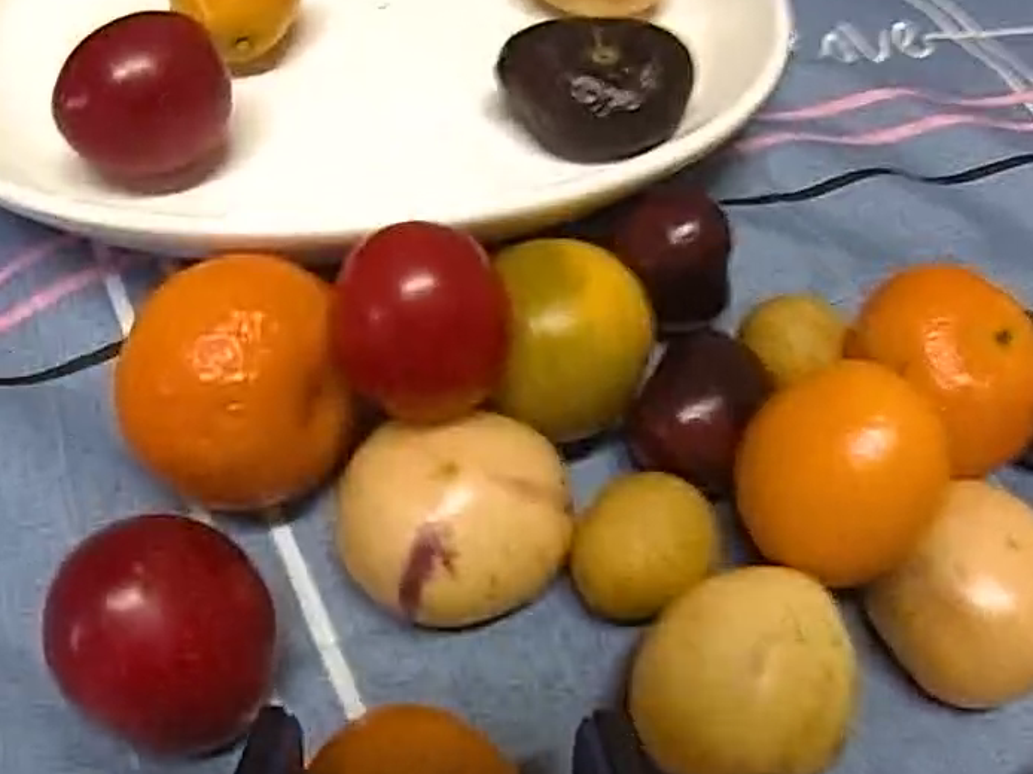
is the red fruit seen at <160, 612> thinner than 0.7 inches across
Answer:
no
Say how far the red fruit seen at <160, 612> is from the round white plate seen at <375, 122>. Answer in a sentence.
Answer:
In the real scene, the red fruit seen at <160, 612> and the round white plate seen at <375, 122> are separated by 5.8 inches, point to point.
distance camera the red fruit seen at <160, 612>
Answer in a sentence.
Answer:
The z-distance from the camera to the red fruit seen at <160, 612> is 5.1 inches.
